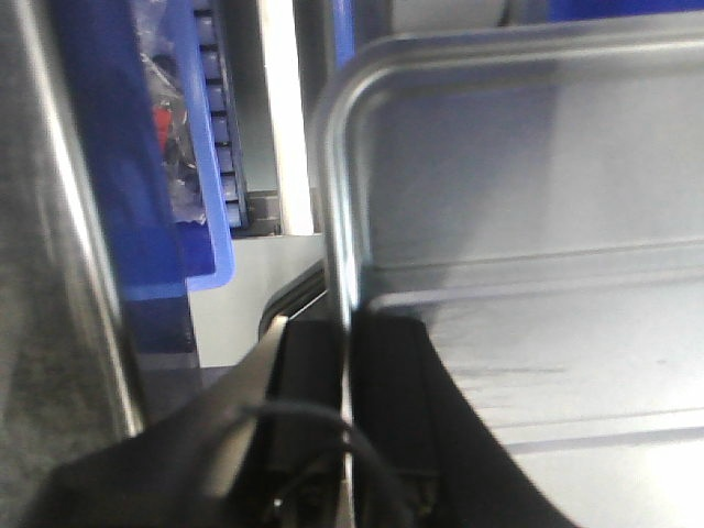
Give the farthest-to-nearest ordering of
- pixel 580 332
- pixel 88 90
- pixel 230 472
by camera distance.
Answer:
pixel 580 332, pixel 88 90, pixel 230 472

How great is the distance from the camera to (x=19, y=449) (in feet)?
0.357

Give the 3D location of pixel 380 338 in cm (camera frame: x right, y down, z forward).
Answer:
(0.8, 1.9, 10.3)

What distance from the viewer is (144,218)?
0.123 m

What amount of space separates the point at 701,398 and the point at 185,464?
12.5cm

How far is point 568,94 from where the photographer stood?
0.333 ft

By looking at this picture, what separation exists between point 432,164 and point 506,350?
0.162ft

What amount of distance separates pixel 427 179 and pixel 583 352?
5.7 centimetres

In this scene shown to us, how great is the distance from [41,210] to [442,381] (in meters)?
0.073

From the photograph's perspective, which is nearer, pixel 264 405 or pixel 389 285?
pixel 264 405

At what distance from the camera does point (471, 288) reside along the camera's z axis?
0.380ft

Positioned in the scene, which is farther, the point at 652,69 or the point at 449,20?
the point at 449,20

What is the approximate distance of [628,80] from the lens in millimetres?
101

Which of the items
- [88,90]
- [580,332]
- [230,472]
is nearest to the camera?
[230,472]

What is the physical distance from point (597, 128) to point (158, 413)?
10.7 cm

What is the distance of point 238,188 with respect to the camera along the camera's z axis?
64.2 centimetres

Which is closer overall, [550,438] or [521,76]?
[521,76]

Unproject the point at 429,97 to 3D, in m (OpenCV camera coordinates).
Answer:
(0.017, -0.026, 0.100)

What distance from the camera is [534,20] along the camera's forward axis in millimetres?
121

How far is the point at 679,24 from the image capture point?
0.095m

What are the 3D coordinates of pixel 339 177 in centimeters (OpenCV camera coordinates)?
(0.0, -1.2, 10.3)

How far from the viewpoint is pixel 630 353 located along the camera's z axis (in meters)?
0.126
